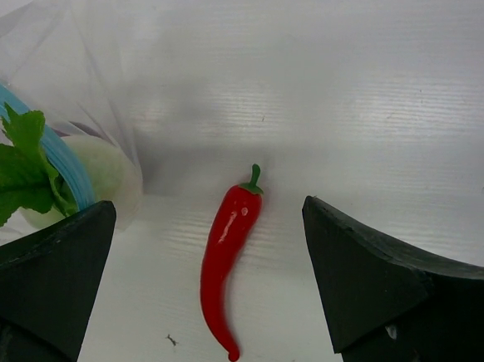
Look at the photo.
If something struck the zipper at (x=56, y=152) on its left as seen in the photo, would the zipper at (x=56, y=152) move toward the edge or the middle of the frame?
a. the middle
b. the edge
a
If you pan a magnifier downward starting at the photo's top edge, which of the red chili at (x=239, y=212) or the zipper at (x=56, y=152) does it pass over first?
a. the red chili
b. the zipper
b
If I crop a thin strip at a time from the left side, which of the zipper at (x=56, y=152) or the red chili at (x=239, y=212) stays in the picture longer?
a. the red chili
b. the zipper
a
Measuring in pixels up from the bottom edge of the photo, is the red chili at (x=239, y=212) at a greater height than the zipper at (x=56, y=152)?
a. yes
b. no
b
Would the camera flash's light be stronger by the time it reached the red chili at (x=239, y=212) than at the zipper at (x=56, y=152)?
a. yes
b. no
b
